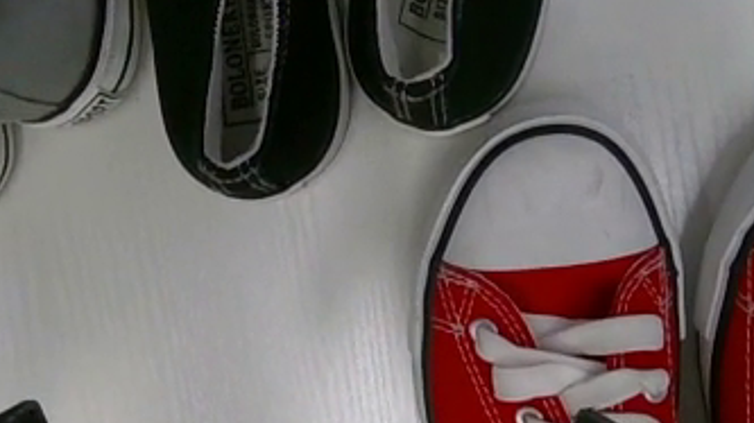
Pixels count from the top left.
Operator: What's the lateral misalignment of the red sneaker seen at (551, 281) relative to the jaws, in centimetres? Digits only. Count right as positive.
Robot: 7.4
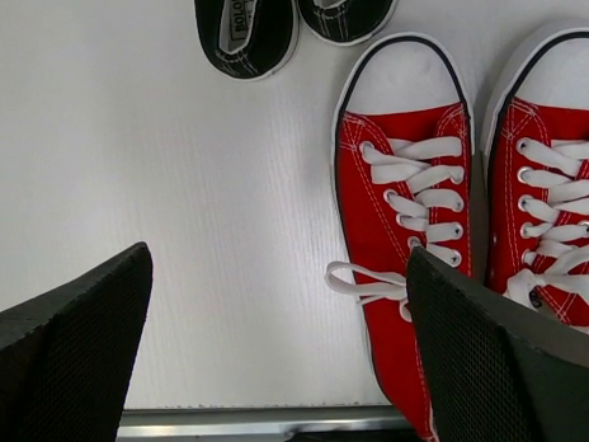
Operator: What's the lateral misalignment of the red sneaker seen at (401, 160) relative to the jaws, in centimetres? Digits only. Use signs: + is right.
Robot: 6.9
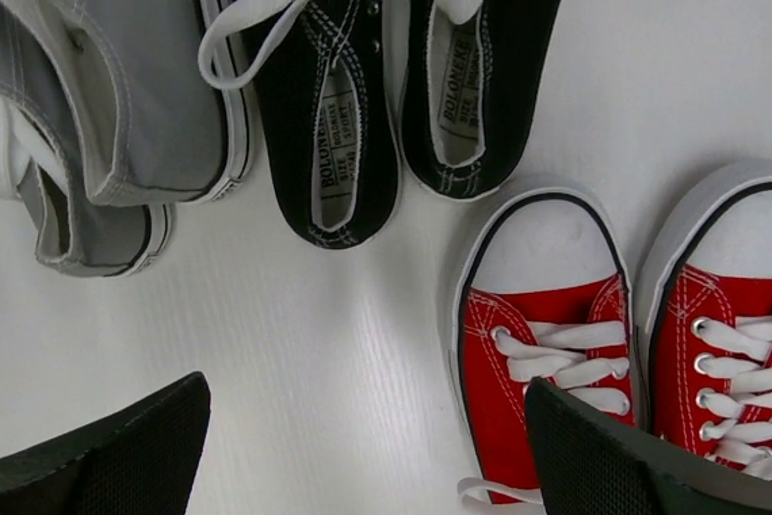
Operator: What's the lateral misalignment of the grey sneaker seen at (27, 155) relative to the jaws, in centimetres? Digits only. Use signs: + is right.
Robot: -16.1
